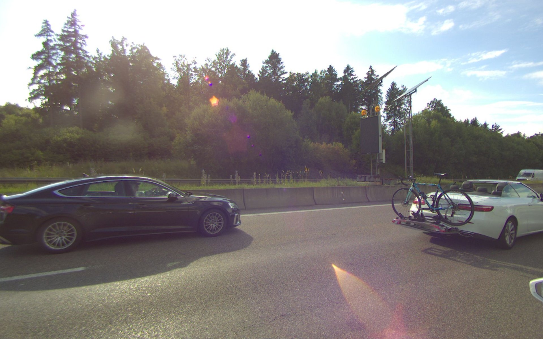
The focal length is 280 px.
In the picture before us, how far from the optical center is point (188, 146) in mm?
32307

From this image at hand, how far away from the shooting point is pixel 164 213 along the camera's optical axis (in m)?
5.97

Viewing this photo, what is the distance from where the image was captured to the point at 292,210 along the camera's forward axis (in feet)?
34.4

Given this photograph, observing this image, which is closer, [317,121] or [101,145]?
[101,145]

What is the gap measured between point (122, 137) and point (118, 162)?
7.53 metres

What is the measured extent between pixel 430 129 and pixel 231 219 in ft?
191

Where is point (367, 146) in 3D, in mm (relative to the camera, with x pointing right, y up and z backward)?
(5465, 1415, -16234)

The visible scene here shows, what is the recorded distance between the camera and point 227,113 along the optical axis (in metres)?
33.9

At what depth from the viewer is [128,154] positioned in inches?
1440

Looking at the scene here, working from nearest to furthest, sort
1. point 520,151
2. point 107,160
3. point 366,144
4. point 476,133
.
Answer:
point 366,144
point 107,160
point 476,133
point 520,151

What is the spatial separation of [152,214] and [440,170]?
206 feet

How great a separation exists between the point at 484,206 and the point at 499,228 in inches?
32.9

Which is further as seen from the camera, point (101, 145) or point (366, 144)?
point (101, 145)

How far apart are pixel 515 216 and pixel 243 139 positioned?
29605mm

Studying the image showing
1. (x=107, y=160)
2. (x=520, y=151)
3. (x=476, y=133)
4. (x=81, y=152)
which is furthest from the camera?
(x=520, y=151)

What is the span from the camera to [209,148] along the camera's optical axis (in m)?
30.9

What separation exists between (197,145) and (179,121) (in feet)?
80.6

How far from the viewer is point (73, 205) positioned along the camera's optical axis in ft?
16.5

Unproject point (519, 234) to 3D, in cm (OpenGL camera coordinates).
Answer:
(597, -147, -675)

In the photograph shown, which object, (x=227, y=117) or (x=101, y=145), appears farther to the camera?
(x=101, y=145)

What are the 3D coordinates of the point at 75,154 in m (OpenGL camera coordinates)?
(-24.95, 2.09, -35.11)

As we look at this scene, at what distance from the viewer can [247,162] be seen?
120ft

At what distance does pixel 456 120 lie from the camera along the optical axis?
62.8 m
